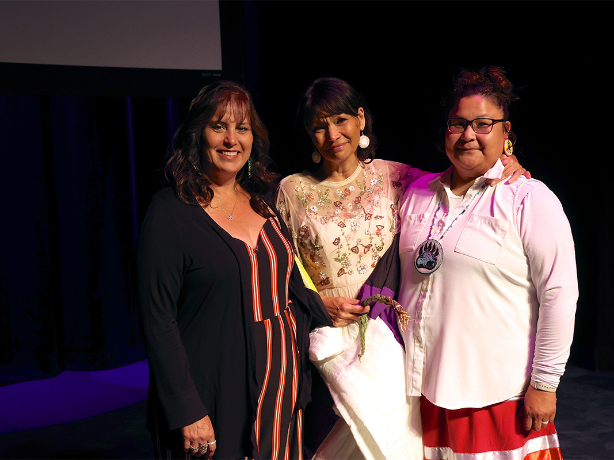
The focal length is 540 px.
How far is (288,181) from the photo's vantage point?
1.96 metres

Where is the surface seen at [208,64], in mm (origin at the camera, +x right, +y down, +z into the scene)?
(-590, -990, 3231)

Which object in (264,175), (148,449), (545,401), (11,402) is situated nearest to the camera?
(545,401)

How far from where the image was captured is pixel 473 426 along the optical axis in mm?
1584

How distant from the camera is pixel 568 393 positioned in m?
3.52

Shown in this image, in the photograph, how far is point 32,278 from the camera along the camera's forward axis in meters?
4.03

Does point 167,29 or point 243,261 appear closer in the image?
point 243,261

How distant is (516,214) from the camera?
152 cm

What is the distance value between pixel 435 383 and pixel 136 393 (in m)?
2.89

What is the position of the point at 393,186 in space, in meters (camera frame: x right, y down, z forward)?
(0.32, -0.16, 1.97)

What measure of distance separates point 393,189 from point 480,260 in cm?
52

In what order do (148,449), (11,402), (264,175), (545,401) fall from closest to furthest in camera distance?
1. (545,401)
2. (264,175)
3. (148,449)
4. (11,402)

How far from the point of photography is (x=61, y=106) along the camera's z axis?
13.3 feet

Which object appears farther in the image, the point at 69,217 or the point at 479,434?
the point at 69,217

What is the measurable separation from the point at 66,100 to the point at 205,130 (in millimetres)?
2919

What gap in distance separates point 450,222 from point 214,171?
2.42 ft

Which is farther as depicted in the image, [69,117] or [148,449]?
[69,117]

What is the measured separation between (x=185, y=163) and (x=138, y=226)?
9.62 feet

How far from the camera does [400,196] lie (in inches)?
76.9

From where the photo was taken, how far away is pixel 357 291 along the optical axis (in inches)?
73.2

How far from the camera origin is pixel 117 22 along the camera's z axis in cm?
308

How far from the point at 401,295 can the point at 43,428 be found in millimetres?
2692

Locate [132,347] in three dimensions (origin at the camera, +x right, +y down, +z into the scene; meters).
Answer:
(-1.40, 0.94, 4.38)
